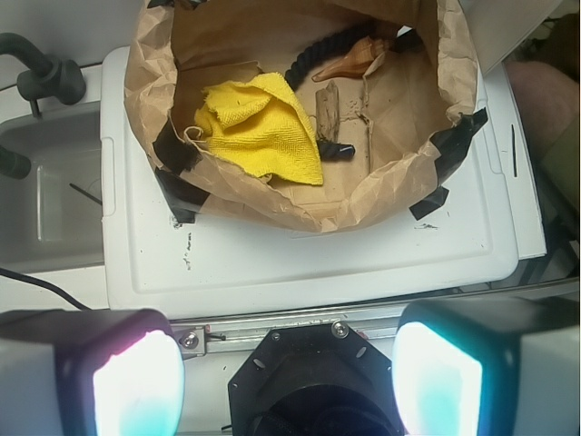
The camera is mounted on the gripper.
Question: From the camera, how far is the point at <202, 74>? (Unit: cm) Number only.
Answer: 30.6

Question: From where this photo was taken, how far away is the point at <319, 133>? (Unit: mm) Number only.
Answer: 298

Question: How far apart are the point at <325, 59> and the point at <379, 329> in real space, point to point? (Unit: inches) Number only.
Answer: 11.0

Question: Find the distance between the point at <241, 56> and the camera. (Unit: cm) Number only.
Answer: 30.8

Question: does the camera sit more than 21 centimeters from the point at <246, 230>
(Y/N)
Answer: Y

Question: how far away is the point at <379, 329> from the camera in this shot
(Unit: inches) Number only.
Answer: 11.1

